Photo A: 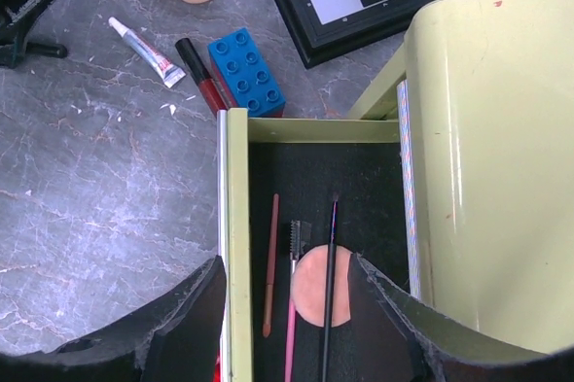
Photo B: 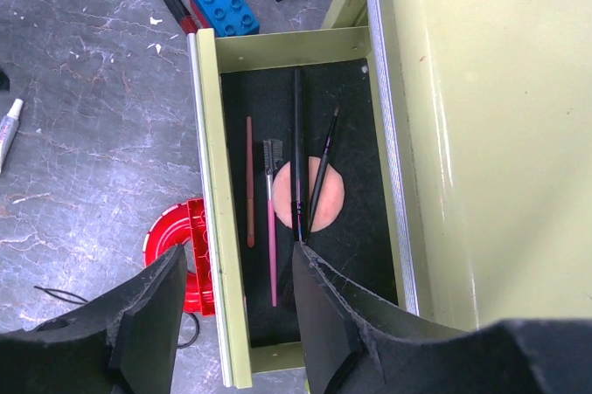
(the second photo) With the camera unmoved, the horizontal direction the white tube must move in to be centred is right.
